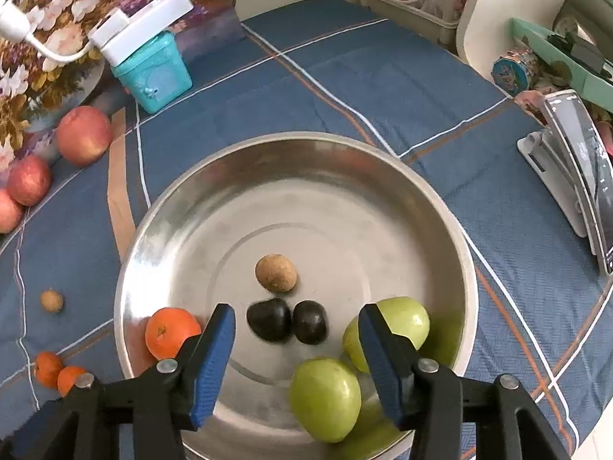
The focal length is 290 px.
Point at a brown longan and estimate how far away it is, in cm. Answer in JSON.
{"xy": [275, 273], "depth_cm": 18.5}
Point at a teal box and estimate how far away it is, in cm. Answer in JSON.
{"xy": [153, 70], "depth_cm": 27.7}
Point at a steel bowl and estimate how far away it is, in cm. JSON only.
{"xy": [390, 176], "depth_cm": 19.2}
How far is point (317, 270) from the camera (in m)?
0.203
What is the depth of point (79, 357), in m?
0.202
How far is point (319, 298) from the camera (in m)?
0.195
